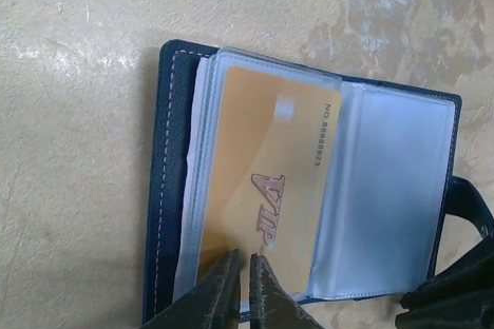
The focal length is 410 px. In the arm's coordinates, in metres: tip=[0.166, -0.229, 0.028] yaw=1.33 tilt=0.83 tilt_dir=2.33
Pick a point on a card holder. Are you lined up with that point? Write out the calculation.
Card holder: pixel (460, 200)
Where the gripper would land if lowered straight down: (222, 248)
Error right in the picture ≈ 0.135 m
Error up in the picture ≈ 0.009 m
Picture right, in the arm's axes = (cos(yaw), sin(yaw)) = (cos(1.33), sin(1.33)) = (0.238, 0.971)
Picture up, in the arm's axes = (-sin(yaw), cos(yaw)) = (-0.971, 0.238)
Move = error right × picture right + error up × picture up = 0.135 × (0.238, 0.971) + 0.009 × (-0.971, 0.238) = (0.023, 0.133) m
Target = tip + move = (0.166, -0.229) + (0.023, 0.133) = (0.189, -0.096) m
Length of the move = √(0.023² + 0.133²) = 0.135 m
Lined up (within 0.02 m)? 0.135 ≥ 0.02, so no
